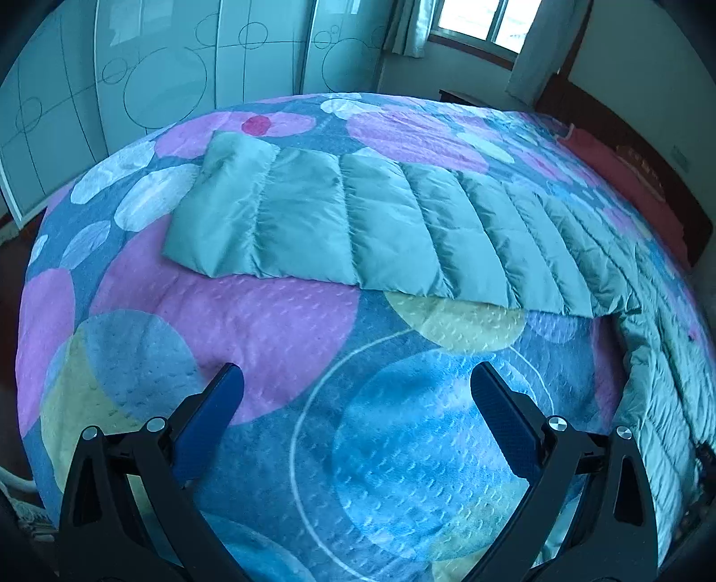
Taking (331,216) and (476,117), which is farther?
(476,117)

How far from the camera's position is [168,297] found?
0.12 metres

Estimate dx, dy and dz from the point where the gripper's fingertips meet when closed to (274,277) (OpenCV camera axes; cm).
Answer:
(-4.1, -4.1, 0.2)

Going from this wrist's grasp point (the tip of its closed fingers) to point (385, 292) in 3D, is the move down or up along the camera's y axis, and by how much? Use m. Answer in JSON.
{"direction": "up", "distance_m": 0.034}

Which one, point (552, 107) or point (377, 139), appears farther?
point (552, 107)

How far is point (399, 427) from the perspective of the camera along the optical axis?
0.11 meters

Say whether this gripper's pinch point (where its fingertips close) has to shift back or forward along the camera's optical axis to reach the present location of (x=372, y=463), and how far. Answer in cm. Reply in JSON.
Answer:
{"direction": "back", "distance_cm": 3.6}

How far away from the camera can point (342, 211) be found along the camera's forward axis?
0.515ft

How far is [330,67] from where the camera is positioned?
4.999 ft

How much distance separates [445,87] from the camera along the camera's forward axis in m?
1.56

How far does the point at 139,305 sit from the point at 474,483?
185 millimetres

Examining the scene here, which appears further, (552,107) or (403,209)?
(552,107)

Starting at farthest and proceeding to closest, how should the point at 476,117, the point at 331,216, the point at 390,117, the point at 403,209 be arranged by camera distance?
the point at 476,117
the point at 390,117
the point at 403,209
the point at 331,216

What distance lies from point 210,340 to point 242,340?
0.050 feet

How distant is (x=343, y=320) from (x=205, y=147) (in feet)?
0.71

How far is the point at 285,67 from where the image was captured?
1.34 metres

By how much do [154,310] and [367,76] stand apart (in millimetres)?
2434

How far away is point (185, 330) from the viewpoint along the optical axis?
0.361ft

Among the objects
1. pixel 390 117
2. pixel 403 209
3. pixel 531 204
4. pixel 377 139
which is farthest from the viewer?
pixel 390 117

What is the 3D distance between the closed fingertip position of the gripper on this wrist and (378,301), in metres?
0.03

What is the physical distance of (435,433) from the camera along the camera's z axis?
4.22 inches

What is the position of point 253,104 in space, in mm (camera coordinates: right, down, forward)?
(-137, -240, 280)

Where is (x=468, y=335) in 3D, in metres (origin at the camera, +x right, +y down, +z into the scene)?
(0.060, 0.025, 0.141)

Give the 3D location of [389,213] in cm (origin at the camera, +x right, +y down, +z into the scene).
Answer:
(1.9, -4.7, 16.5)

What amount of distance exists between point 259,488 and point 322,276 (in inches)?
4.01

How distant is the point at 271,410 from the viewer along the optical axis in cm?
10.0

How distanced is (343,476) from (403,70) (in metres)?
2.46
